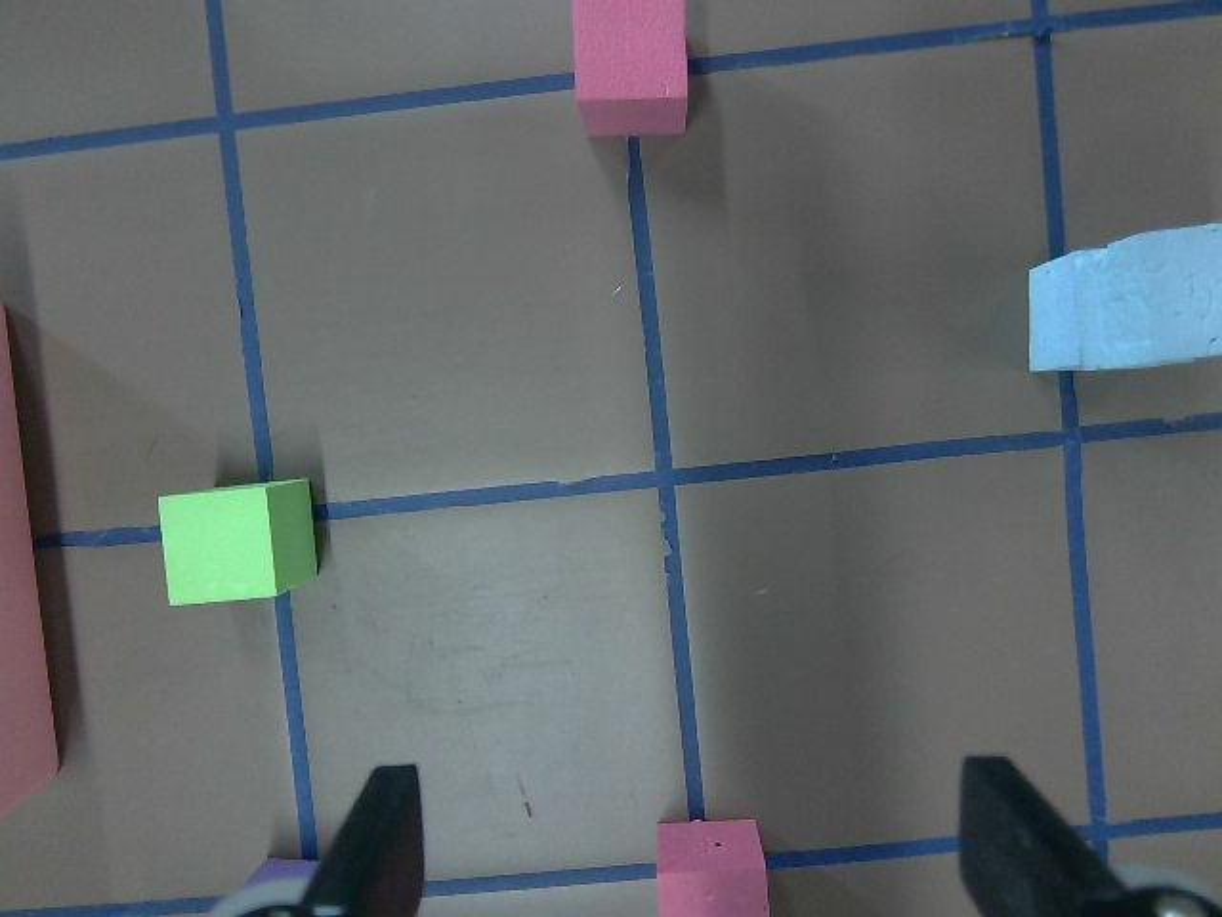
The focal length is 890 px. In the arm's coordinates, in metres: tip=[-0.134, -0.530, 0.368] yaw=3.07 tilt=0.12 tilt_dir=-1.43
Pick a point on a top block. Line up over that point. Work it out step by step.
Top block: at (631, 42)
Where the gripper would land: (659, 561)
Error right in the picture ~ -0.011 m
Error up in the picture ~ 0.278 m
Picture right, in the arm's axes = (cos(yaw), sin(yaw)) = (cos(3.07), sin(3.07)) = (-0.997, 0.072)
Picture up, in the arm's axes = (-sin(yaw), cos(yaw)) = (-0.072, -0.997)
Move = error right * picture right + error up * picture up = -0.011 * (-0.997, 0.072) + 0.278 * (-0.072, -0.997) = (-0.009, -0.278) m
Goal = tip + move = (-0.134, -0.530) + (-0.009, -0.278) = (-0.143, -0.808) m
Length of the move = sqrt((-0.009)**2 + (-0.278)**2) = 0.278 m
Lined up before moving (within 0.02 m)? 0.278 >= 0.02, so no
